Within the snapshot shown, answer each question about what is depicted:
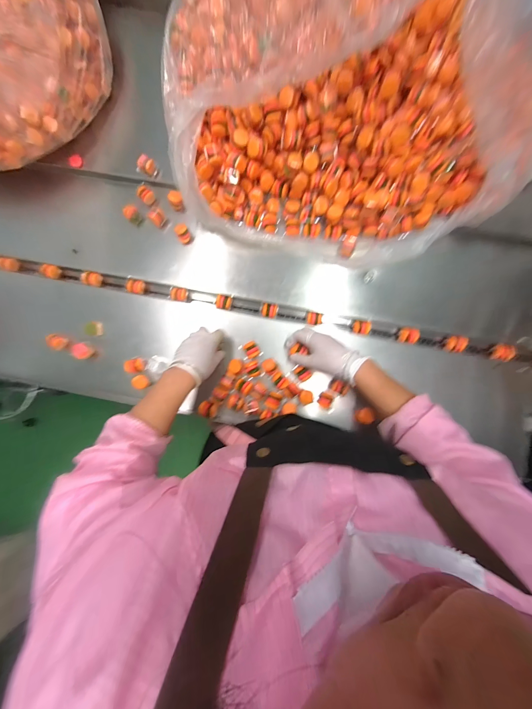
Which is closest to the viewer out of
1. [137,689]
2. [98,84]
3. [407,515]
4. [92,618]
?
[137,689]

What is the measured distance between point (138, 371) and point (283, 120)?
22.50 inches

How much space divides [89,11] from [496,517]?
3.509ft

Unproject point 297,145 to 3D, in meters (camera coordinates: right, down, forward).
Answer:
(0.062, -0.410, 0.514)

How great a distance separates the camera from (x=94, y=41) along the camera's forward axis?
21.39 inches

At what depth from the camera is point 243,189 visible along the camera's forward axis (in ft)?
1.827

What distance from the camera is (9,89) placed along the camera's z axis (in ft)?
1.611

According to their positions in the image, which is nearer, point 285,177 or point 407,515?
point 407,515

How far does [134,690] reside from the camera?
140 mm

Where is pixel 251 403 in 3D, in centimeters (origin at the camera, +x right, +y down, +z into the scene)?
(-3.0, 10.0, 53.0)

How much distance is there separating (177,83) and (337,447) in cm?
71.6

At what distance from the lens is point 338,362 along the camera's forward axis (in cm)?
46.6

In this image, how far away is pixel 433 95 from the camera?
0.470 meters

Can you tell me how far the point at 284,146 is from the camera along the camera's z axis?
52.0cm

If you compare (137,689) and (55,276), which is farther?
(55,276)

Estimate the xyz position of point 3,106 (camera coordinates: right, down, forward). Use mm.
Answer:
(-489, -463, 488)

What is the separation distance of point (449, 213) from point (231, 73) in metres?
0.497

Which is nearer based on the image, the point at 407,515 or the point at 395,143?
the point at 407,515

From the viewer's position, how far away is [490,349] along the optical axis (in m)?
0.568

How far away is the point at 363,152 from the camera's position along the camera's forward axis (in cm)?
51.0

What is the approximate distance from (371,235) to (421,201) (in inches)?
4.15

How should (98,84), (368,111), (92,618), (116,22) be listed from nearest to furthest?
1. (92,618)
2. (368,111)
3. (98,84)
4. (116,22)

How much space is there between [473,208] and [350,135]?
27.5 centimetres
